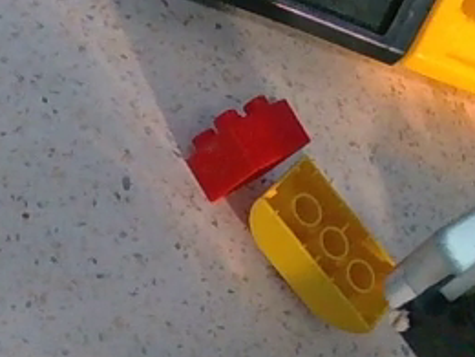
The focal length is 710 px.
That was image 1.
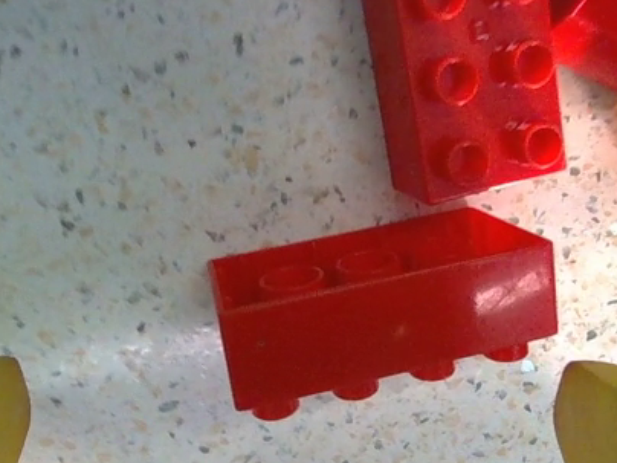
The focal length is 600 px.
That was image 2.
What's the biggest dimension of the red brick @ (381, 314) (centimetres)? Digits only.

6.3

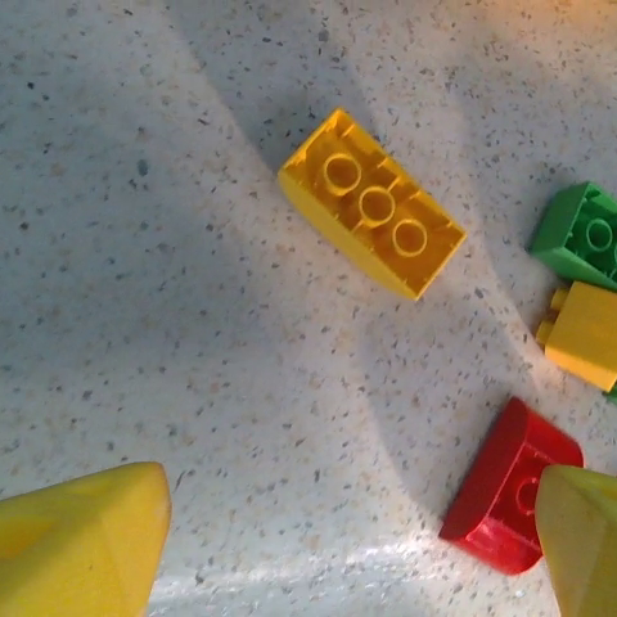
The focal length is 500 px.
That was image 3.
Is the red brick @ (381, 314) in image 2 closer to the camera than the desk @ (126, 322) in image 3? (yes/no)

yes

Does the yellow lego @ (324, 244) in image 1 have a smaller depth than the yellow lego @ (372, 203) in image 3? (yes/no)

no

